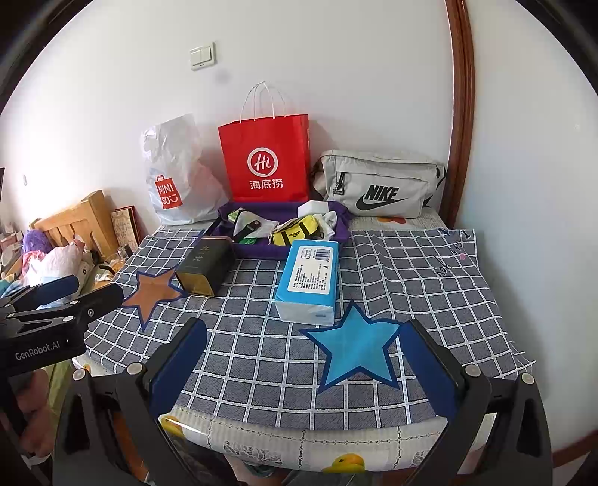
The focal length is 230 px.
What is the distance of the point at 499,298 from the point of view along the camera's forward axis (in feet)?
1.470

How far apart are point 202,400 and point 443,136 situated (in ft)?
2.993

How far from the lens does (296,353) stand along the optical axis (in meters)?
0.321

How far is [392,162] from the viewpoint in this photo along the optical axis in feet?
1.821

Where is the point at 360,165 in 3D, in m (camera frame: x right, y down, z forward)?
(0.149, -0.236, 0.565)

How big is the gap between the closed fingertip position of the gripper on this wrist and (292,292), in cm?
22.0

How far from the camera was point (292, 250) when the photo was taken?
430 mm

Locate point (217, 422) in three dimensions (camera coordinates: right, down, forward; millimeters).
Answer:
(-117, 227, 234)

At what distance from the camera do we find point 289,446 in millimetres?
213

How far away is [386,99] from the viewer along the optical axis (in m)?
0.544

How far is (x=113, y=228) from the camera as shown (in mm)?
825

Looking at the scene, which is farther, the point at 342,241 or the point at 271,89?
the point at 271,89

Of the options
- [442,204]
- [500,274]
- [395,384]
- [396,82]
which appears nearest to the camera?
[395,384]

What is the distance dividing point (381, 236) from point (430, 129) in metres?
0.415

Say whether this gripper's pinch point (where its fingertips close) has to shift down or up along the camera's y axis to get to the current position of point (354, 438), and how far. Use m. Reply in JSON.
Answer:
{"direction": "down", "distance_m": 0.194}

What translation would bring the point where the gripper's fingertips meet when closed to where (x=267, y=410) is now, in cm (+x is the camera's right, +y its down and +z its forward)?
(-4.8, 16.8, 12.0)

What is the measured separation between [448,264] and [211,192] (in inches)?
25.77

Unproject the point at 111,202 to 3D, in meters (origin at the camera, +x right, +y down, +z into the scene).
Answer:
(-0.923, -0.251, 0.794)

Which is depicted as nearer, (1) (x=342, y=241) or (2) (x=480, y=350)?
(2) (x=480, y=350)

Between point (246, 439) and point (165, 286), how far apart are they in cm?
36.6

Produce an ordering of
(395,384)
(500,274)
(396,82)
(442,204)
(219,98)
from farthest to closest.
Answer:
(442,204) → (219,98) → (396,82) → (500,274) → (395,384)

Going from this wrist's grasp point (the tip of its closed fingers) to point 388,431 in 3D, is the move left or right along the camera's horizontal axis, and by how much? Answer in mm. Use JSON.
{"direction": "right", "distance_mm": 108}

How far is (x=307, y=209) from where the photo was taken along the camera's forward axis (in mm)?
544

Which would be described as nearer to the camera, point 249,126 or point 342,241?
point 342,241

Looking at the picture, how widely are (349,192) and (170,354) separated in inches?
23.15

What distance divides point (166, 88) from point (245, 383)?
34.36 inches

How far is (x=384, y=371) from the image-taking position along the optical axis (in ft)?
0.931
